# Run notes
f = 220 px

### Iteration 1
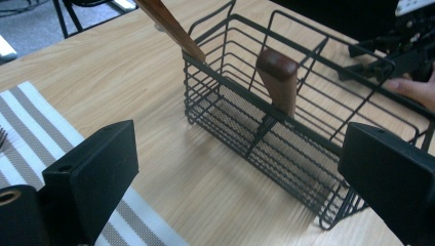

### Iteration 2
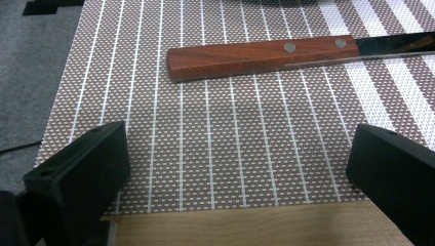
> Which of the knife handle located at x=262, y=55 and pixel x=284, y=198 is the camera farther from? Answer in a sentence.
In terms of distance to the camera, between the knife handle located at x=262, y=55 and pixel x=284, y=198 the larger belongs to the knife handle located at x=262, y=55.
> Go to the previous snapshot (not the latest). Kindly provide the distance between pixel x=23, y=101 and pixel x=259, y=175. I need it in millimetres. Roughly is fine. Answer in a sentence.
distance from pixel x=23, y=101 to pixel x=259, y=175 is roughly 333 mm
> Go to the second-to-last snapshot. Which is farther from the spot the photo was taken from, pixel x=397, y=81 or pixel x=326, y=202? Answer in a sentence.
Of pixel x=397, y=81 and pixel x=326, y=202, the one with the larger depth is pixel x=397, y=81.
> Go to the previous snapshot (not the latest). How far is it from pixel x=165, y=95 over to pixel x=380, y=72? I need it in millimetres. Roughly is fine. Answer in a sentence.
The distance of pixel x=165, y=95 from pixel x=380, y=72 is about 316 mm.
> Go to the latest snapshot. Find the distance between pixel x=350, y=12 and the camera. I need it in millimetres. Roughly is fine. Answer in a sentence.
Relative to the camera, pixel x=350, y=12 sits at a depth of 142 mm.
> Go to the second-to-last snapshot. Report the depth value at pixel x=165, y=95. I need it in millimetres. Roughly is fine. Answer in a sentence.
The distance between the lens and pixel x=165, y=95 is 329 mm.
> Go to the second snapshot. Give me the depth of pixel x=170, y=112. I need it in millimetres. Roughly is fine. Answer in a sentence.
The z-distance from the camera to pixel x=170, y=112 is 110 mm.
